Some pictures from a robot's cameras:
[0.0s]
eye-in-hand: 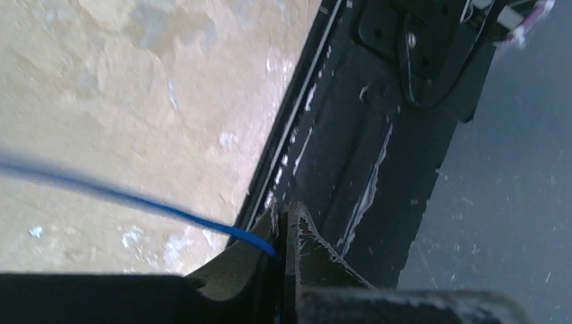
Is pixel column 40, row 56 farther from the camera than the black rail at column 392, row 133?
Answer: nope
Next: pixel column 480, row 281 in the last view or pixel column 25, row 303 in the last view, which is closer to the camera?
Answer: pixel column 25, row 303 in the last view
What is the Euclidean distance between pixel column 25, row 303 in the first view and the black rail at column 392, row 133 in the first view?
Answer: 24.6 centimetres
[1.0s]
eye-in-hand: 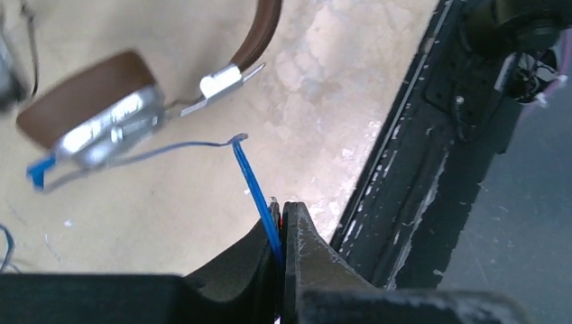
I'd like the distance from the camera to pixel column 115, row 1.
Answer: 38.6 centimetres
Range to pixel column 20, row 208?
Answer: 36.7 centimetres
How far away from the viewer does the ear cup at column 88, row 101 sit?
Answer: 19.9 centimetres
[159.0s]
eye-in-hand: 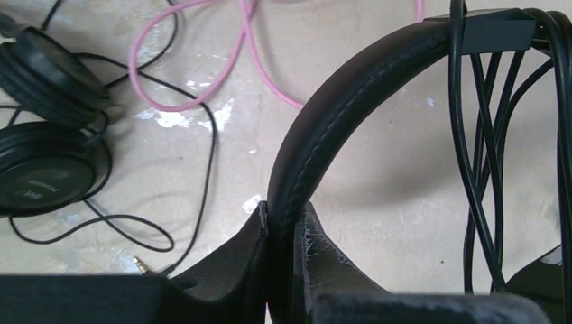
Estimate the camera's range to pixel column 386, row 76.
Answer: 10.7 centimetres
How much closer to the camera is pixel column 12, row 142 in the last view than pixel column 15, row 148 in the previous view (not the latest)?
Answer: 12.4 centimetres
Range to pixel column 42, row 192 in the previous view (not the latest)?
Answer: 36.9 centimetres
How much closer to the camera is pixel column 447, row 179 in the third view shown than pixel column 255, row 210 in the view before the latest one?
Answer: 10.6 centimetres
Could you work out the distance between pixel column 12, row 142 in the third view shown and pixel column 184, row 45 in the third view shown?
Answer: 12.4 centimetres
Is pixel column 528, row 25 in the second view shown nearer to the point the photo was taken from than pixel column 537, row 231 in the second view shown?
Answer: yep
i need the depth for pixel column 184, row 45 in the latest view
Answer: 28.3 centimetres
